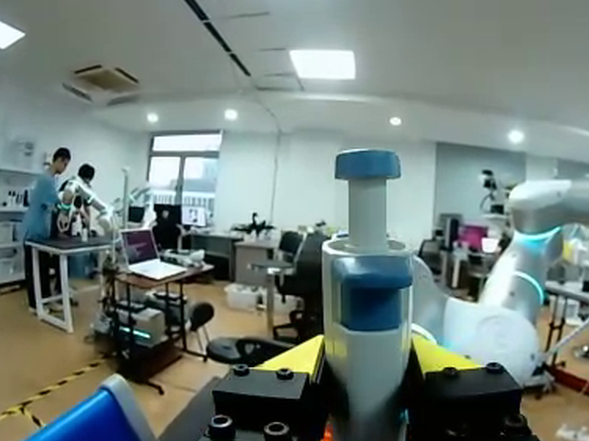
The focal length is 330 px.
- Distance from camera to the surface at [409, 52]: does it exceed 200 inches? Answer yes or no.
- no
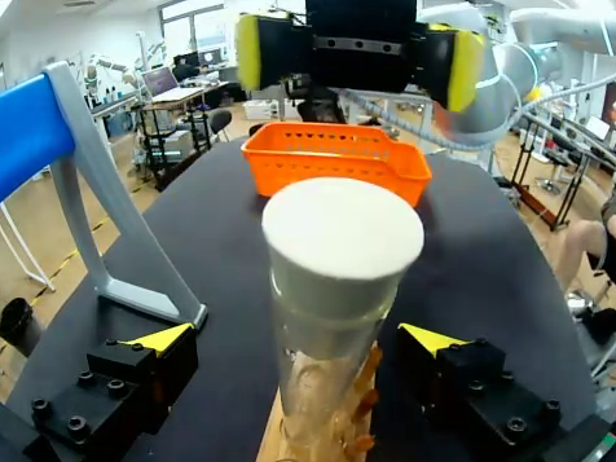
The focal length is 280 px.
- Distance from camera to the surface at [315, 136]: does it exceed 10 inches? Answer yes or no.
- yes
